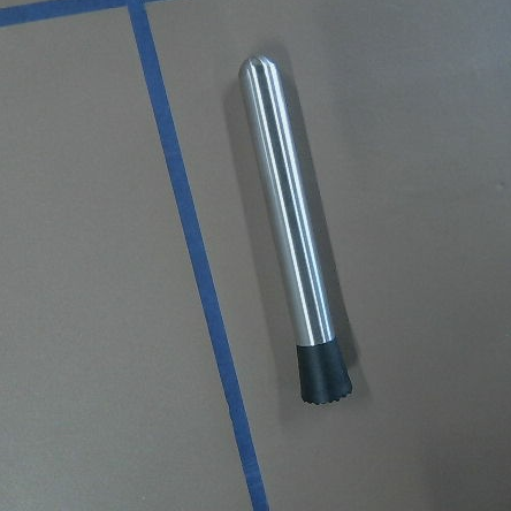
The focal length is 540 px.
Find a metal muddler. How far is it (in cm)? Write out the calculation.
Location: (322, 372)
Endpoints: (261, 56), (328, 401)
Size in the image = sqrt((328 - 261)^2 + (401 - 56)^2) = 351 px
Real size: about 20.6 cm
Depth = focal length * real size / size in the image = 540 * 20.6 / 351 = 31.7 cm
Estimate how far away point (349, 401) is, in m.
0.348
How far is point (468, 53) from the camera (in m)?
0.350
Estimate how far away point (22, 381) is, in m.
0.311
